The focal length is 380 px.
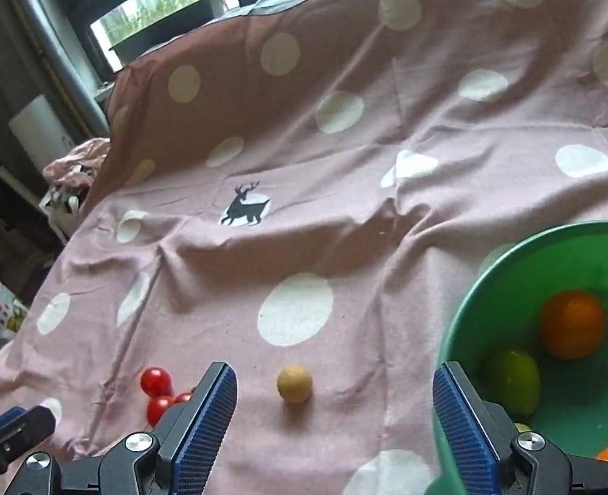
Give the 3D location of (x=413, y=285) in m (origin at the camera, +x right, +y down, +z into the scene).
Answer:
(0.077, 0.026, 0.257)

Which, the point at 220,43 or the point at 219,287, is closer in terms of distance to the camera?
the point at 219,287

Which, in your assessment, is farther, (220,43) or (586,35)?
(220,43)

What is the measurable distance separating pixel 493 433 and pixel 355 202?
0.998 feet

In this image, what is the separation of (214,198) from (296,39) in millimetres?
290

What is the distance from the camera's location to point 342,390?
0.245 meters

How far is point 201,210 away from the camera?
486 millimetres

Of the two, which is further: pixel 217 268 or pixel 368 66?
pixel 368 66

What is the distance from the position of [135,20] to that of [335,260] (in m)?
1.382

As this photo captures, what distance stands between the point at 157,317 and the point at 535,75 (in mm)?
550

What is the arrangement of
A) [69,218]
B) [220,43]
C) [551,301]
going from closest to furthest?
[551,301]
[220,43]
[69,218]

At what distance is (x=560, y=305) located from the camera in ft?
0.605

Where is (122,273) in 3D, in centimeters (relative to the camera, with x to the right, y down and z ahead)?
(-23.5, 3.0, 44.4)

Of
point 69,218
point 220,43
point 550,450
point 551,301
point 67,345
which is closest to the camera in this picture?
point 550,450

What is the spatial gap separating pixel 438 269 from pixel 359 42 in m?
0.410

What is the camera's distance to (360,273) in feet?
1.026

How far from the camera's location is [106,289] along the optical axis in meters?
0.444

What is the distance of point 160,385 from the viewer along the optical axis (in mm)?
289

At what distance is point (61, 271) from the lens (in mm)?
515

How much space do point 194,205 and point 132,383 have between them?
26.7 cm

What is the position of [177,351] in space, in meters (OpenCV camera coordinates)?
(-0.120, 0.096, 0.331)

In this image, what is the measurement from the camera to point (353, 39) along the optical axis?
1.665 feet

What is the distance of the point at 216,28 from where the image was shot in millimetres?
569
